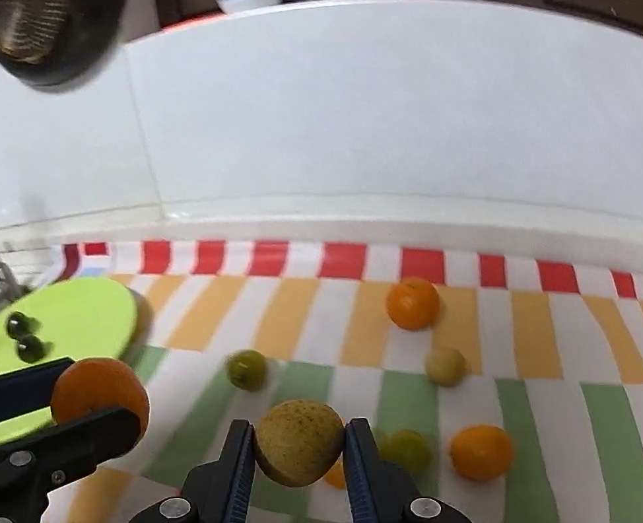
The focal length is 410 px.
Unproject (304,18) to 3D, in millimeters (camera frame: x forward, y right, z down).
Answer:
(309, -11, -213)

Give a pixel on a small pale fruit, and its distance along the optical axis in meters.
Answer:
(445,364), 0.246 meters

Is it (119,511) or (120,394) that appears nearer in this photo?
(120,394)

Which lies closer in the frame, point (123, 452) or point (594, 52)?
point (123, 452)

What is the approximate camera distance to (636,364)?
9.64 inches

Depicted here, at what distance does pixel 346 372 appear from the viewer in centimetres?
27.4

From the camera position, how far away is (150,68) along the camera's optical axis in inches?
13.80

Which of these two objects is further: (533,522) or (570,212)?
(570,212)

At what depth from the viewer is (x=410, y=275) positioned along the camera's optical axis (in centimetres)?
36.8

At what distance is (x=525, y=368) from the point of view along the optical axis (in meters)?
0.260

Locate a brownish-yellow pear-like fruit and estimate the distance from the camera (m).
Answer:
[298,441], 0.103 m

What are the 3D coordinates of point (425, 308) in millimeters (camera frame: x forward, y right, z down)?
(293, 77, 34)

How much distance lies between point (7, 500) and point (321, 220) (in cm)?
35.0

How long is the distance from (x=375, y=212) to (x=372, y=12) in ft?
0.620

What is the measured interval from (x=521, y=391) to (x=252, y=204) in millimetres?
305

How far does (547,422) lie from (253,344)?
0.727 ft

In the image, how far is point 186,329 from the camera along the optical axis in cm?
33.1

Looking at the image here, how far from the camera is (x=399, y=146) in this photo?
35.8 centimetres

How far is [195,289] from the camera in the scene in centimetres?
38.3
